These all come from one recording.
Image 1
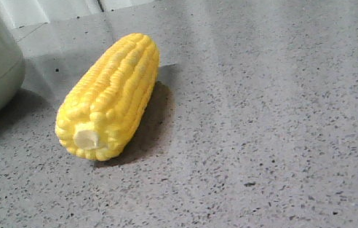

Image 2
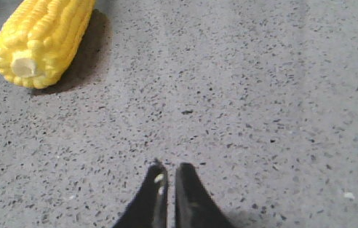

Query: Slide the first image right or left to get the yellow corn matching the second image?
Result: left
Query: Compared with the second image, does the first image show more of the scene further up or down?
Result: up
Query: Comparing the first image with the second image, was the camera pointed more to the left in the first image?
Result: yes
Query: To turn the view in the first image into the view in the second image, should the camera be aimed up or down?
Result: down
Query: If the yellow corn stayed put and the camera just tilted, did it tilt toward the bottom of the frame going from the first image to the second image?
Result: yes
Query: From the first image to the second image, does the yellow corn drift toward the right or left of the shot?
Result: left
